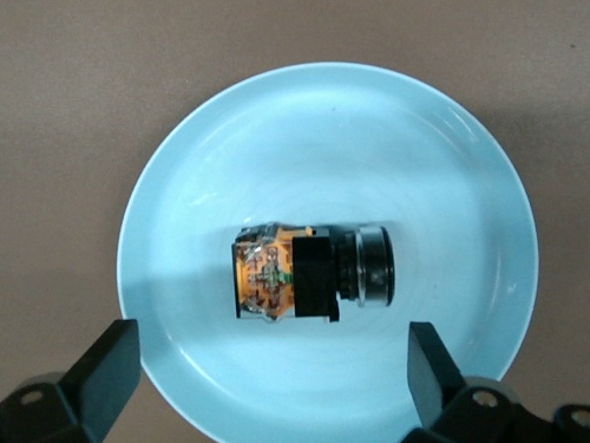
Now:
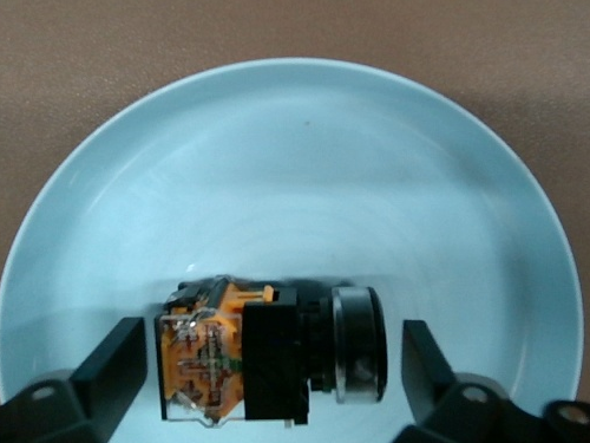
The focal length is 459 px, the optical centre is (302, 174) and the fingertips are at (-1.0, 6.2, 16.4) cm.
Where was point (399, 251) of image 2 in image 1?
[403, 204]
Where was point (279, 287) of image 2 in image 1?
[315, 228]
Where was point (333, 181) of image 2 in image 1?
[353, 152]
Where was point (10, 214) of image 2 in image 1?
[118, 180]
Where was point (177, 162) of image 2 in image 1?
[239, 140]
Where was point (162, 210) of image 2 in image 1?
[228, 175]
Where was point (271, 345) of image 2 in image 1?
[313, 263]
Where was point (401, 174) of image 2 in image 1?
[406, 148]
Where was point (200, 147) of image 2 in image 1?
[255, 128]
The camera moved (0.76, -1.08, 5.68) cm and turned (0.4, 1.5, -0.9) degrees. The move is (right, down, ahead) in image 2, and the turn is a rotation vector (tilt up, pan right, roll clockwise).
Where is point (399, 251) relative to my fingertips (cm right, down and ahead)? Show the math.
Same point in image 1: (403, 204)
Lens distortion: small
Corrected for the turn = (403, 204) rotated by (-0.4, -1.5, 0.9) degrees = (390, 209)
Parallax in y = 209 - 251 = -42 px
Pixels from centre = 209 - 174 = 35 px
Depth = (focal length * move down - pixels from centre * move ahead) / parallax = (459 * (-1.08) - 35 * 5.68) / (-42) = (-495.72 - 198.8) / (-42) = -694.52 / (-42) = 16.5 cm
Right of the camera = (x - centre x) * depth / focal length = (399 - 302) * 16.5 / 459 = 3.5 cm
Down from the camera = (y - centre y) * depth / focal length = (251 - 174) * 16.5 / 459 = 2.8 cm
Offset = (right, down, depth) - fingertips = (3.5, 2.8, 16.5) - (-1.0, 6.2, 16.4) = (4.5, -3.4, 0.1) cm
If I closed now, would that point be between the fingertips? no
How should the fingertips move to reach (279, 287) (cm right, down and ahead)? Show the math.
Same point in image 1: (315, 228)
Lens distortion: small
Corrected for the turn = (315, 228) rotated by (-0.4, -1.5, 0.9) degrees = (302, 231)
Parallax in y = 231 - 287 = -56 px
Pixels from centre = 231 - 174 = 57 px
Depth = (focal length * move down - pixels from centre * move ahead) / parallax = (459 * (-1.08) - 57 * 5.68) / (-56) = (-495.72 - 323.76) / (-56) = -819.48 / (-56) = 14.6 cm
Right of the camera = (x - centre x) * depth / focal length = (279 - 302) * 14.6 / 459 = -0.7 cm
Down from the camera = (y - centre y) * depth / focal length = (287 - 174) * 14.6 / 459 = 3.6 cm
Offset = (right, down, depth) - fingertips = (-0.7, 3.6, 14.6) - (-1.0, 6.2, 16.4) = (0.3, -2.6, -1.8) cm
If I closed now, would that point be between the fingertips? no
